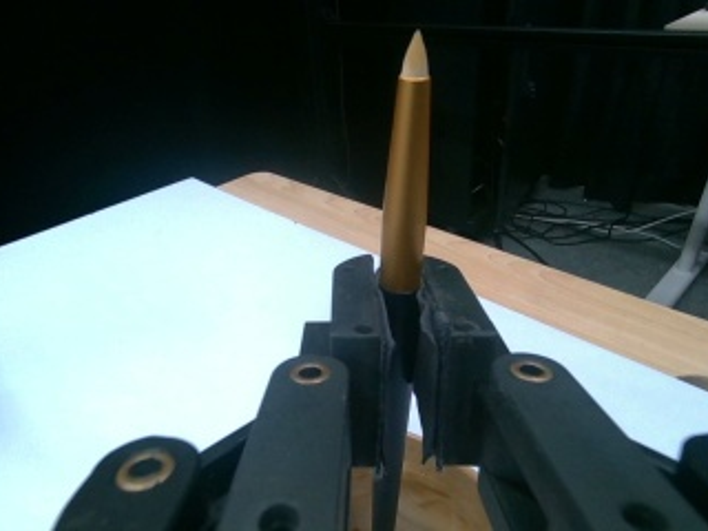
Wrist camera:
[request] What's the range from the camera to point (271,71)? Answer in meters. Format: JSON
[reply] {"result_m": 1.34}
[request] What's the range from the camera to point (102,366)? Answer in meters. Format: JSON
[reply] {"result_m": 0.32}
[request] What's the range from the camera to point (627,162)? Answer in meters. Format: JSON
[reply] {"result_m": 1.78}
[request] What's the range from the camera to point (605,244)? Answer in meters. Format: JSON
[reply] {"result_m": 1.67}
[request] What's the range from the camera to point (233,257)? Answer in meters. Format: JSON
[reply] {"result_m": 0.43}
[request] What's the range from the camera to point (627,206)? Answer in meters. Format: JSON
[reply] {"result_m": 1.83}
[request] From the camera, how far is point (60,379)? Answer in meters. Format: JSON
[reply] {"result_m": 0.31}
